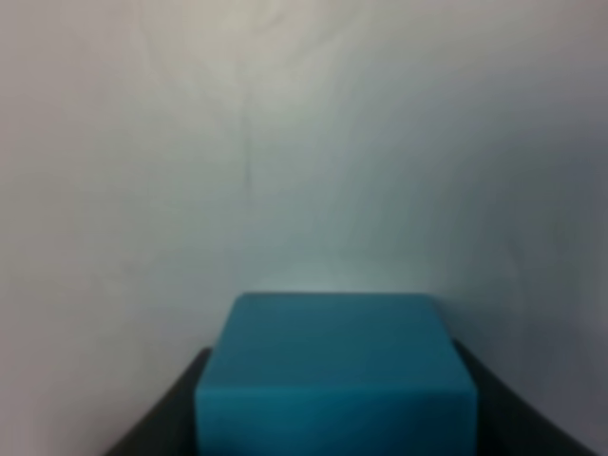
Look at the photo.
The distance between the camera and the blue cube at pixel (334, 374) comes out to 9 cm.
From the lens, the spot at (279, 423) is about 9 cm away.
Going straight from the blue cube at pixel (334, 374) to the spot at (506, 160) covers 5 cm.
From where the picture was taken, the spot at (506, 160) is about 11 cm away.
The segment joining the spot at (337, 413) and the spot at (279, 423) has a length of 1 cm.
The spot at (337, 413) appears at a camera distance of 9 cm.
